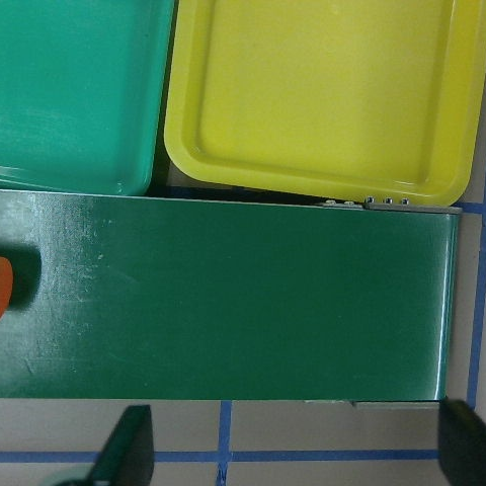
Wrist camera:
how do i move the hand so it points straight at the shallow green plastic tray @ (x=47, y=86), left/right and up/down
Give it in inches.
7.3 inches to the left / 6.3 inches up
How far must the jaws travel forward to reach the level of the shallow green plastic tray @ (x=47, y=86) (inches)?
9.7 inches
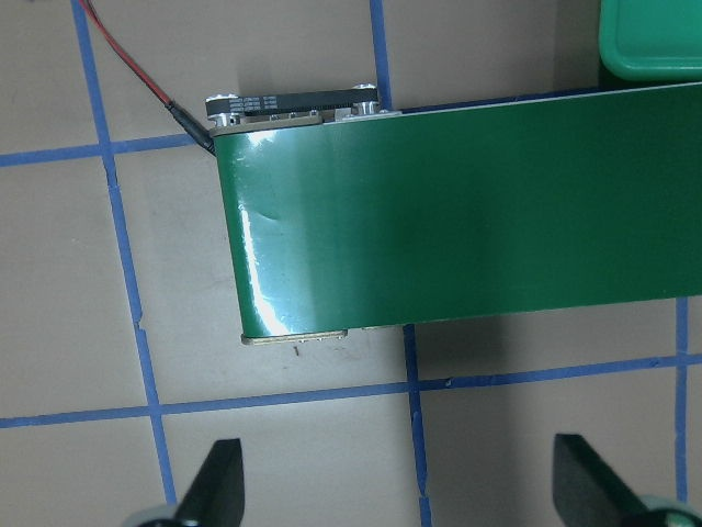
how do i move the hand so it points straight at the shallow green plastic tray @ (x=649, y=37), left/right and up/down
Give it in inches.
8.7 inches to the right / 8.3 inches up
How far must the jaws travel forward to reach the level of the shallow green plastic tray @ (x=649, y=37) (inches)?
10.6 inches
